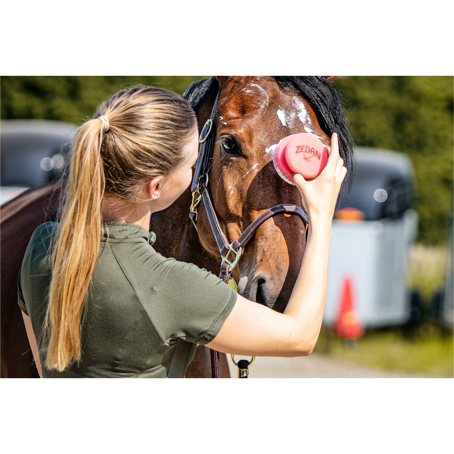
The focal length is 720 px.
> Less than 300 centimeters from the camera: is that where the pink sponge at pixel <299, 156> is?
Yes.
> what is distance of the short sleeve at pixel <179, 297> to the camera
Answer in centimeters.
Estimated at 134.7 centimeters.
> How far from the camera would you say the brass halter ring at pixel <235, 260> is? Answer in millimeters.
Its depth is about 1608 millimeters.
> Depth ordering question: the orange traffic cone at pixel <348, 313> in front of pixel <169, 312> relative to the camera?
No.
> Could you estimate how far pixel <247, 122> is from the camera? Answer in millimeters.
1658 millimeters from the camera.
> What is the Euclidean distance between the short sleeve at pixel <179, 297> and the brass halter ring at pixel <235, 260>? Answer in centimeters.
About 28.7 centimeters.
